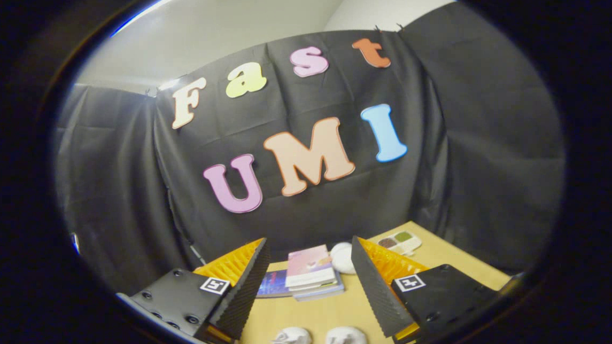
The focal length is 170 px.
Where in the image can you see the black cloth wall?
(475, 159)

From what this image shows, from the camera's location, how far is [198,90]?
2.710 ft

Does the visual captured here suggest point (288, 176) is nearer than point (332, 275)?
No

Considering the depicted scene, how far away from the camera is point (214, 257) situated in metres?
0.858

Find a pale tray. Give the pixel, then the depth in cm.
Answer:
(401, 242), 56.2 cm

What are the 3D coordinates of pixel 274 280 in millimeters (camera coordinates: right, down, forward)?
(-125, 469, 539)

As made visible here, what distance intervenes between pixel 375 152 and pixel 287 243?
0.705 meters

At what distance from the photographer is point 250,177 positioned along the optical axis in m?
0.849

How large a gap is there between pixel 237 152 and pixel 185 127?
1.361ft

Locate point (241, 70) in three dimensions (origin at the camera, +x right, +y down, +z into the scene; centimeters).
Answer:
(-38.6, -67.5, 81.3)

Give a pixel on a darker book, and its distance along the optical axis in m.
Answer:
[273,284], 0.512 m

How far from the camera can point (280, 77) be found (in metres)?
0.811

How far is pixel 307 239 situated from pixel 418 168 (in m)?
0.708

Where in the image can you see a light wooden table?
[320,314]

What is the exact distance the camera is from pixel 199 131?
838 millimetres

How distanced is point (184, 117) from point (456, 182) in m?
1.627

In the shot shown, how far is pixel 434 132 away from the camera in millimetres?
722

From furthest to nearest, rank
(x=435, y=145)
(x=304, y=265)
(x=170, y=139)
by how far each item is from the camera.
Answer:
(x=170, y=139), (x=435, y=145), (x=304, y=265)

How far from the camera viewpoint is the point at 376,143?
2.620ft

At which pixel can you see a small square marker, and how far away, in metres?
(215,286), 0.061 metres

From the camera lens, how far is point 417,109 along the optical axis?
72.8 cm
